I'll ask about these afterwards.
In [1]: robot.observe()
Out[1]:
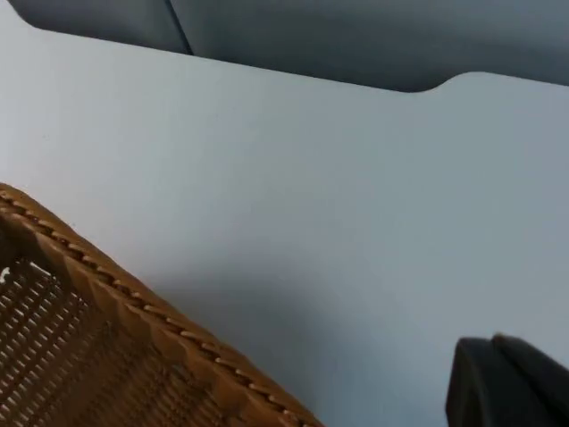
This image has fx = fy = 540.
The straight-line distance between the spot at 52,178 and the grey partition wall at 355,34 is 0.289 meters.
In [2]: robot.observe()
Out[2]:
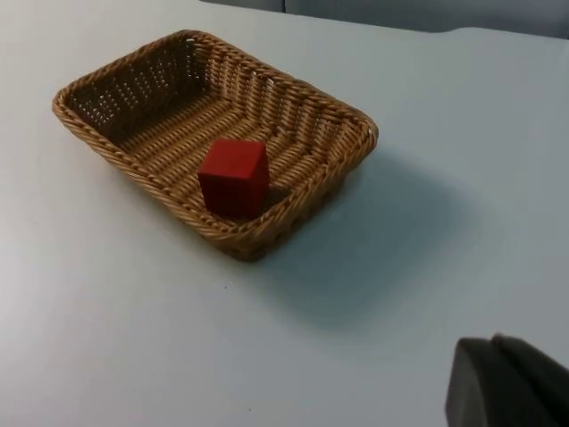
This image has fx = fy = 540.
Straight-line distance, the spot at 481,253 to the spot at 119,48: 0.535 meters.
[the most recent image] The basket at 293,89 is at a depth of 0.555 meters.
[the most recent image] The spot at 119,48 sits 0.739 meters from the camera.
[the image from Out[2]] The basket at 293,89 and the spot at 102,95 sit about 0.205 meters from each other.
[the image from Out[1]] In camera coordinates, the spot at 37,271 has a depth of 0.408 meters.
